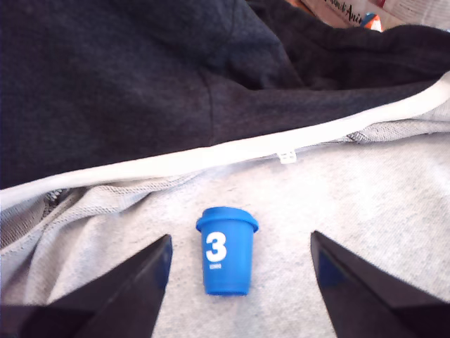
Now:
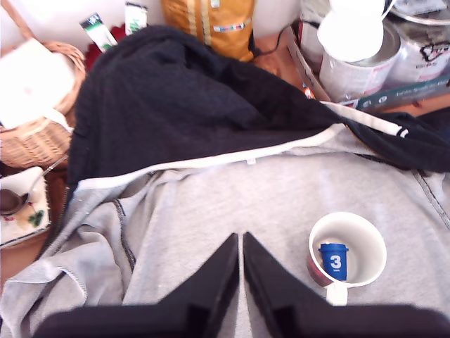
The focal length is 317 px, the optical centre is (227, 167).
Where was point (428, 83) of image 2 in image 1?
out of view
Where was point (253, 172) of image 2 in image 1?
[294, 182]
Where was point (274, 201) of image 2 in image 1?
[359, 242]
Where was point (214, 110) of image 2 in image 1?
[204, 35]
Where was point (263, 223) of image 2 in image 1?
hidden
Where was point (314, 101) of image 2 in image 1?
[404, 29]
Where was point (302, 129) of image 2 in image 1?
[386, 86]
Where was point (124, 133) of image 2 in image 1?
out of view
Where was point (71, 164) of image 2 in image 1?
out of view
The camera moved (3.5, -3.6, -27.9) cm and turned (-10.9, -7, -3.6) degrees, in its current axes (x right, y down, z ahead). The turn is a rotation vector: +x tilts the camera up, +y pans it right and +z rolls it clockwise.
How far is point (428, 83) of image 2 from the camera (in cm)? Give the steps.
Same point in image 1: out of view, so can't triangulate
Estimated depth ≈ 50.3 cm
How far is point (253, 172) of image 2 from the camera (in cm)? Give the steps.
Same point in image 1: (294, 182)
Lens distortion: small
Corrected for the turn = (294, 182) rotated by (10.9, 7, 3.6) degrees = (337, 126)
Shift in x = 337 - 253 = 84 px
Pixels from centre = 337 - 227 = 110 px
Depth = (focal length × move right - pixels from centre × move ahead) / shift = (317 × 3.5 - 110 × (-27.9)) / 84 = (1109.5 - (-3069)) / 84 = 4178.5 / 84 = 49.7 cm
